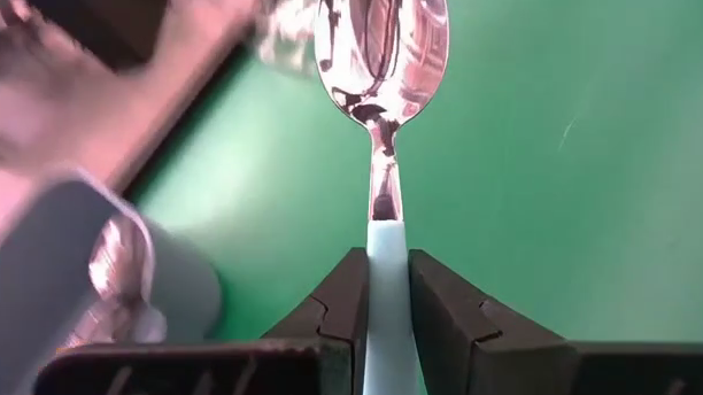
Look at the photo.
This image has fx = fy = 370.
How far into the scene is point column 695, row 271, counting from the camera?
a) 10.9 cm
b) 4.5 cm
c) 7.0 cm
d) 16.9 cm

d

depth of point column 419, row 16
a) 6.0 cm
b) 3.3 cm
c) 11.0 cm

c

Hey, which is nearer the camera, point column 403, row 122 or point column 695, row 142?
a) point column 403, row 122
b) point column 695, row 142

a

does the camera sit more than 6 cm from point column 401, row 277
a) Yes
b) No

a

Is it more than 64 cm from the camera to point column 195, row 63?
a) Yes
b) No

b

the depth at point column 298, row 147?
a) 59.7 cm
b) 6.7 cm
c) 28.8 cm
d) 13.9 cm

c

